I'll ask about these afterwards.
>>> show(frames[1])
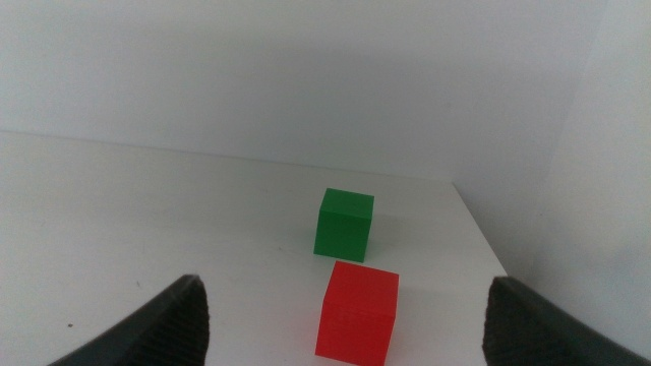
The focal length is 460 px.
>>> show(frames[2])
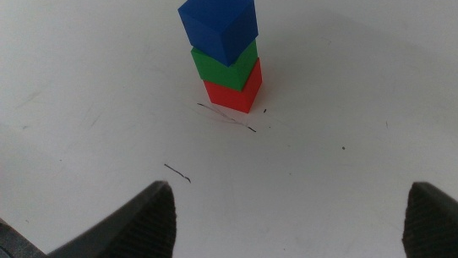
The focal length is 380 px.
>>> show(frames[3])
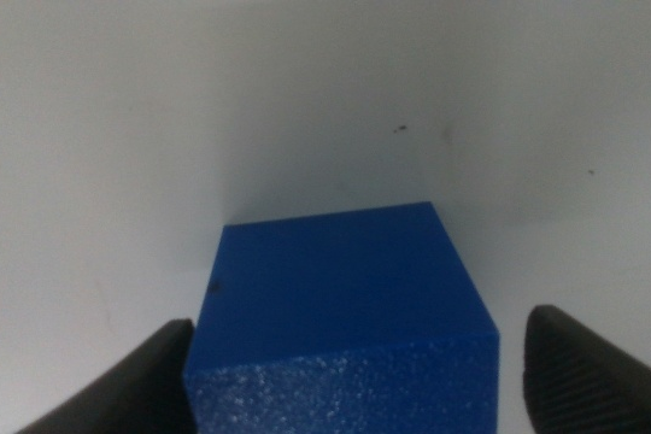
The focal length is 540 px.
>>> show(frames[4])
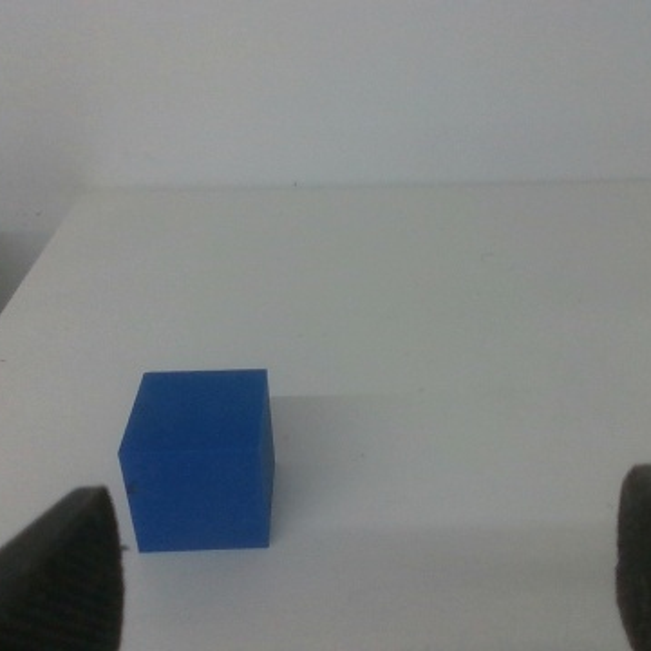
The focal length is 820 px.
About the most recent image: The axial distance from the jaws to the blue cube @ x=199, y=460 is 16.2 cm.
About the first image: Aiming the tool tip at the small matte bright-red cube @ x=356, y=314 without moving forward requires 1.5 cm right and 11.6 cm down.
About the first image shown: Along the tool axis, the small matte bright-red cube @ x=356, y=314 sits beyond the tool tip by 16.0 cm.
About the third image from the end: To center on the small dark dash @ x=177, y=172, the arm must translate left.
